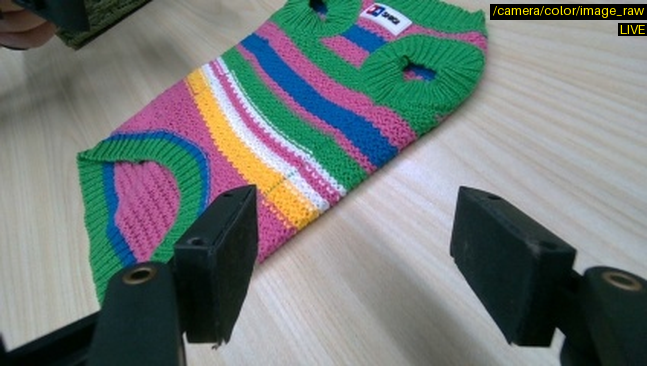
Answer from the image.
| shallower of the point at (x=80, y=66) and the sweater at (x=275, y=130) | the sweater at (x=275, y=130) |
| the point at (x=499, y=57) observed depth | 7.4 inches |
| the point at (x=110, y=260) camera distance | 7.2 inches |
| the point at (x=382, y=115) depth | 6.9 inches |
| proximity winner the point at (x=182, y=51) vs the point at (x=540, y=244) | the point at (x=540, y=244) |
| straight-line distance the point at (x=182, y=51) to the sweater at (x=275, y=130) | 6.0 inches |
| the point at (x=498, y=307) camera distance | 3.0 inches |
